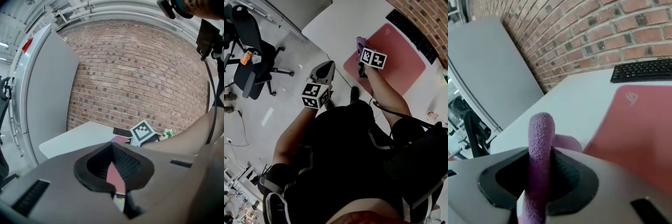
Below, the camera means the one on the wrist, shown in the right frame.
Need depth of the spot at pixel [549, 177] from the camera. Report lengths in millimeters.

88 millimeters.

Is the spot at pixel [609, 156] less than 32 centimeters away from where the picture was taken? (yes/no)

Yes.

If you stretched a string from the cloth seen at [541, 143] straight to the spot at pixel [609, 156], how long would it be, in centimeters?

12.4 centimeters.

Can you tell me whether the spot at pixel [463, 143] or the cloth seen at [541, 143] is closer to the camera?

The cloth seen at [541, 143].

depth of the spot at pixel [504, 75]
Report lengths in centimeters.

56.1 centimeters.

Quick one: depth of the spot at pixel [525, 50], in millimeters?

645 millimeters.

